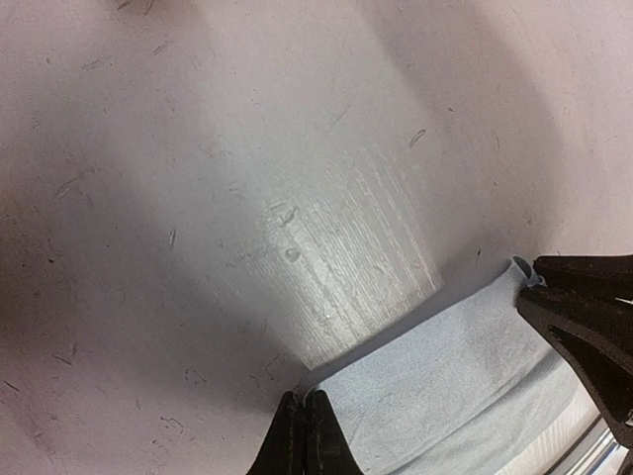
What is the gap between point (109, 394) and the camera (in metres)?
0.08

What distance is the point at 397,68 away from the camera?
84 mm

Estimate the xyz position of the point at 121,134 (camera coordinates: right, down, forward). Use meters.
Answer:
(-0.046, -0.024, 0.072)

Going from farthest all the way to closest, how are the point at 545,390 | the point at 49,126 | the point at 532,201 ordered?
the point at 545,390
the point at 532,201
the point at 49,126

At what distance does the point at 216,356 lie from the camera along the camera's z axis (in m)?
0.09

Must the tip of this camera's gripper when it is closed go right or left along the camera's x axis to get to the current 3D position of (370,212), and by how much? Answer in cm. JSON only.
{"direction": "right", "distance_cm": 1.8}

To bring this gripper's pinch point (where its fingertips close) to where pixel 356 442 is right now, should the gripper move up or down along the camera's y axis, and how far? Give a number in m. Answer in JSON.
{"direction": "down", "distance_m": 0.022}

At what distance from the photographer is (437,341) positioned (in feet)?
0.34

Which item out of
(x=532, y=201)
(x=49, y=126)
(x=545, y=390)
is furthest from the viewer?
(x=545, y=390)

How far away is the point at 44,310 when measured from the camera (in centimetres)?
7.3

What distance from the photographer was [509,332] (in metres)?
0.11

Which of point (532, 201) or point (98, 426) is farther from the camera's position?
point (532, 201)

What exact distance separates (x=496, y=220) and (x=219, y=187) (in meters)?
0.09

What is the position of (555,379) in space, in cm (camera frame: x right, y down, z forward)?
(12.4, 7.4, 12.7)

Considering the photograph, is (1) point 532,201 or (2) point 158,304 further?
(1) point 532,201

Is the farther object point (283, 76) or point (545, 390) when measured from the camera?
point (545, 390)

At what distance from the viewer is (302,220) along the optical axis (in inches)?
3.38

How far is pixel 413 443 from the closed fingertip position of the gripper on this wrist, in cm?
5.5

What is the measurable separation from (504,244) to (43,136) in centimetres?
14.4

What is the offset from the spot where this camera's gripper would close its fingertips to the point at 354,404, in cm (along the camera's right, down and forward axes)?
(1.6, 0.3, 0.6)

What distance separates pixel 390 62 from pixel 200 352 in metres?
0.10

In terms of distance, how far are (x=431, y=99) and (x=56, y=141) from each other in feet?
0.34

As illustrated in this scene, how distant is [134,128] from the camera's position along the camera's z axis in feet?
0.24

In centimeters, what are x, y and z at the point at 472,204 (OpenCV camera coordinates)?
(5.1, -0.9, 9.7)

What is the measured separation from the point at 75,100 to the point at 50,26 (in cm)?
2.5

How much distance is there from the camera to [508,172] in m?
0.10

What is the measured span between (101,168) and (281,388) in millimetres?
79
